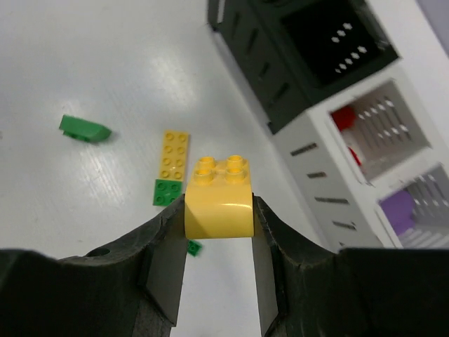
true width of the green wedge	0.026 meters
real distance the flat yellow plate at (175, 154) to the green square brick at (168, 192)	0.052 meters
